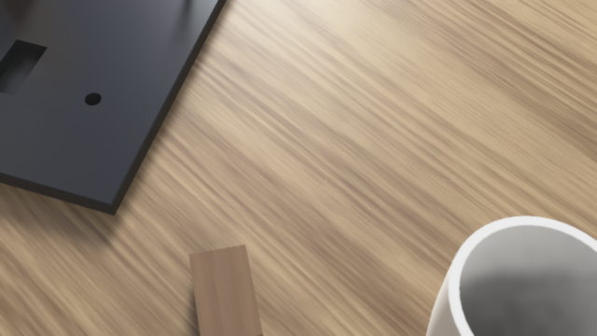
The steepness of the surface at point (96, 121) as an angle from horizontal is 0°.
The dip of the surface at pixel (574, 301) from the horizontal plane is 87°.
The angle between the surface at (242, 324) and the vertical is 90°.
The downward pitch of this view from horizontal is 56°.
